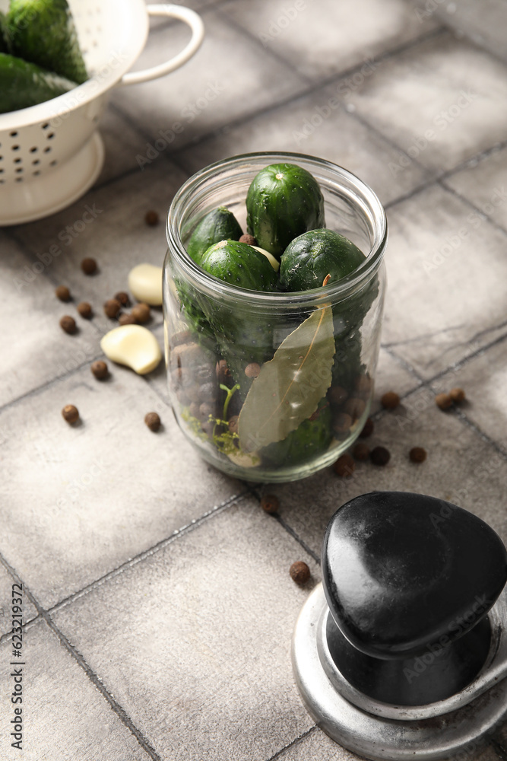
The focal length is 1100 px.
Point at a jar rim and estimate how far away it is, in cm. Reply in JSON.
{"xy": [278, 296], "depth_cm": 38.6}
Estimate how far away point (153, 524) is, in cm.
46.0
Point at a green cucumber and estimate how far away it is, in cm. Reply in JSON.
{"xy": [239, 318], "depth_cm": 39.8}
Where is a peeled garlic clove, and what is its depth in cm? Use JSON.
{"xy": [132, 348], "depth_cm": 51.0}
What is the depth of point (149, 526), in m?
0.459
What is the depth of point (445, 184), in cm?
60.4
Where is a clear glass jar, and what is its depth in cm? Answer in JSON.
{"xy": [268, 324], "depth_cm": 39.5}
